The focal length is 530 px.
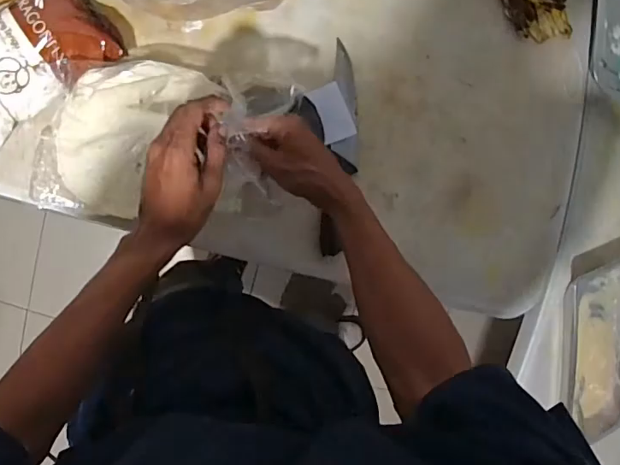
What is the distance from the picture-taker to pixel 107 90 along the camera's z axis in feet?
2.00

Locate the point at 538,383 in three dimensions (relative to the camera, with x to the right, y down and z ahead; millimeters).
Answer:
(387, 251, 792)

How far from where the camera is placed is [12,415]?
13.32 inches

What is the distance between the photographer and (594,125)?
0.76 m

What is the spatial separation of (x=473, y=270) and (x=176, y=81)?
1.614ft

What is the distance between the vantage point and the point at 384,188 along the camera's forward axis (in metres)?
0.72

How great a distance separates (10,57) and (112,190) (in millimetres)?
216

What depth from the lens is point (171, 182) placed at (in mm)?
439

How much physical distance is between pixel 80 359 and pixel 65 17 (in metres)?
0.43

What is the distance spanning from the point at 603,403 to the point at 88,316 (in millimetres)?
901

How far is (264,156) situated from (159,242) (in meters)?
0.15

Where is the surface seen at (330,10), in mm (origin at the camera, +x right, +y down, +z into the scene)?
(37, -299, 676)

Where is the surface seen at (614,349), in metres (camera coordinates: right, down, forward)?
(0.567, 0.223, 0.833)

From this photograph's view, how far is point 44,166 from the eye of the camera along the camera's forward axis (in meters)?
0.62

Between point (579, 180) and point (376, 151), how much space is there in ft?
1.17

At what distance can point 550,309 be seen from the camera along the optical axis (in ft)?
2.57

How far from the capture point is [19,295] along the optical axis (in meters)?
1.36

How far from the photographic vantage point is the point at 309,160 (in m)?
0.53
